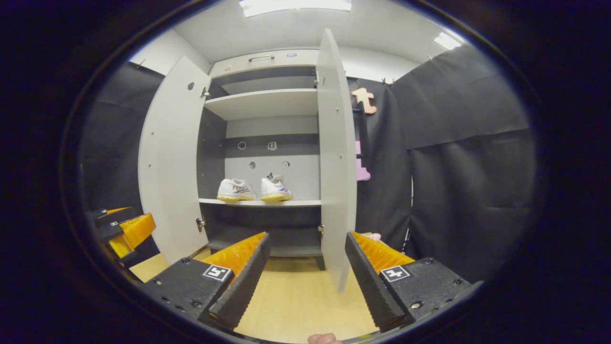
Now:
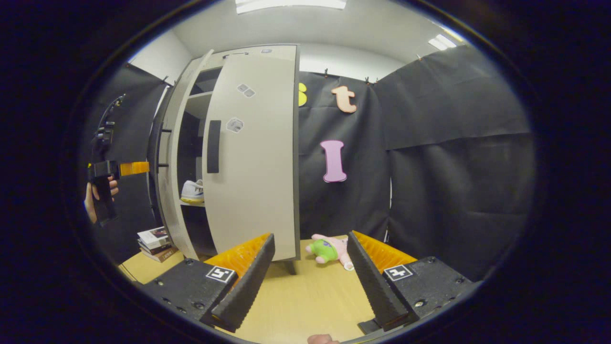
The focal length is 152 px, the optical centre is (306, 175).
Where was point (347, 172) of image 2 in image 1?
[371, 172]
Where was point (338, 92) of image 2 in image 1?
[358, 94]
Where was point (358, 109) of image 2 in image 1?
[378, 110]
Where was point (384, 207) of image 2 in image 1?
[406, 205]
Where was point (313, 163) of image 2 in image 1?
hidden
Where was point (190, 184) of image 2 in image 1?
[228, 182]
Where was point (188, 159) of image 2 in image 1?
[218, 160]
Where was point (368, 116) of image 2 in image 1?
[388, 117]
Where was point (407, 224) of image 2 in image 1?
[427, 221]
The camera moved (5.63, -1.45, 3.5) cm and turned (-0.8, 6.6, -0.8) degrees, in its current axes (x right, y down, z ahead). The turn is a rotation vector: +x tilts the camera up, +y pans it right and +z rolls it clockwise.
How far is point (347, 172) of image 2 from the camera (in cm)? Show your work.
Same point in image 1: (371, 172)
Lens distortion: small
Corrected for the turn = (371, 172) rotated by (0.8, -6.6, 0.8) degrees = (351, 171)
Shift in x = 351 - 347 = 4 px, too small to triangulate
Estimated depth ≈ 100.8 cm
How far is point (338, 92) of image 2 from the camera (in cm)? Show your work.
Same point in image 1: (358, 94)
Lens distortion: too large to triangulate
Estimated depth ≈ 98.6 cm
